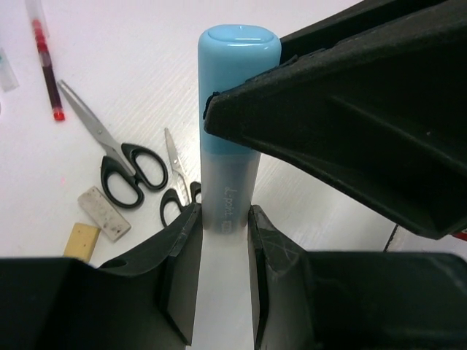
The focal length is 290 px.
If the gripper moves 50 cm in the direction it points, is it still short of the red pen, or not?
Nope
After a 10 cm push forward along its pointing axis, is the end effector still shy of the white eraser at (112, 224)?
Nope
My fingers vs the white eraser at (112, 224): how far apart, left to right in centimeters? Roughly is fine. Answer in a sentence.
It's 11 cm left.
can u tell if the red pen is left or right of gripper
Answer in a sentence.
I'd say left.
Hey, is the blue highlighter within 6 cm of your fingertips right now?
Nope
